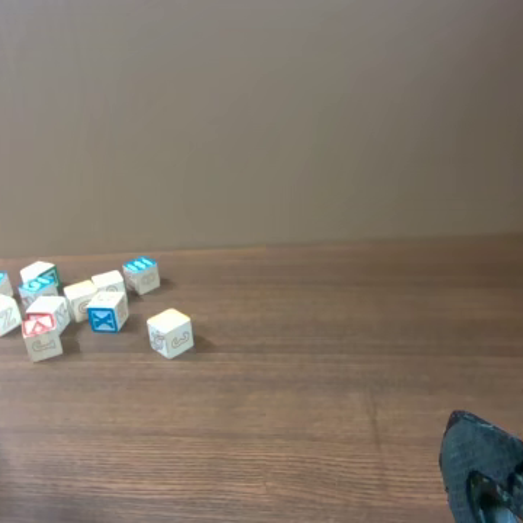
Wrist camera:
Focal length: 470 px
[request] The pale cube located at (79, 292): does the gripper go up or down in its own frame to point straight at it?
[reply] For pointing at the pale cube located at (79, 292), the required vertical shift in the tool frame is down.
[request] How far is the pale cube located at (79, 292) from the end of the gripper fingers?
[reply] About 415 mm straight-line.
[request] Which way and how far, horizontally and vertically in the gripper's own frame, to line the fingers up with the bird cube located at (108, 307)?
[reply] The gripper should go 106 mm left and 161 mm down.
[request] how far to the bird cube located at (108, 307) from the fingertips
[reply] Looks like 377 mm.
